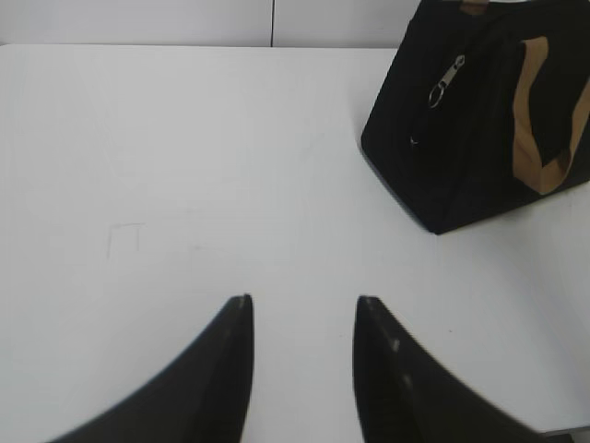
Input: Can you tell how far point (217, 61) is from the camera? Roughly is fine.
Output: Approximately 0.58 m.
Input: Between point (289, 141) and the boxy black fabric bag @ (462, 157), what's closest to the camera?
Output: The boxy black fabric bag @ (462, 157), it seems.
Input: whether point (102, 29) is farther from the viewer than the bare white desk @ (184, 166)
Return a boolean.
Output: True
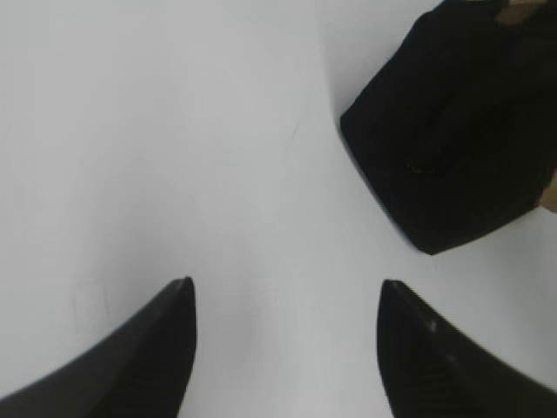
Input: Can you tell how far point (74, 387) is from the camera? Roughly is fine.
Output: Approximately 0.07 m.
